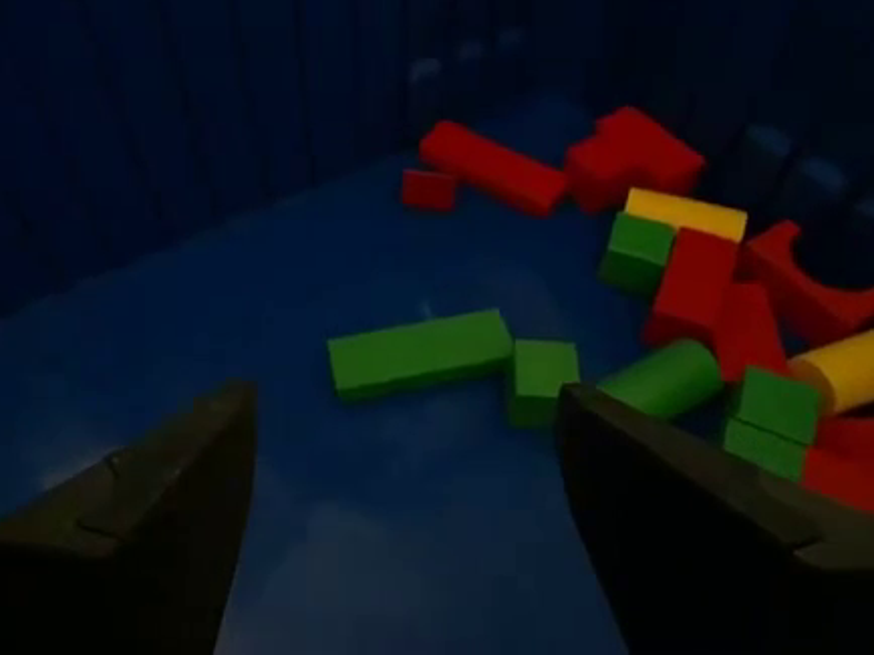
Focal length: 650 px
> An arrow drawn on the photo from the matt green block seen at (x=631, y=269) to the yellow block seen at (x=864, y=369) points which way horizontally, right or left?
right
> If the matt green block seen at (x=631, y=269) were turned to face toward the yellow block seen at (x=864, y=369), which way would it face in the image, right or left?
right
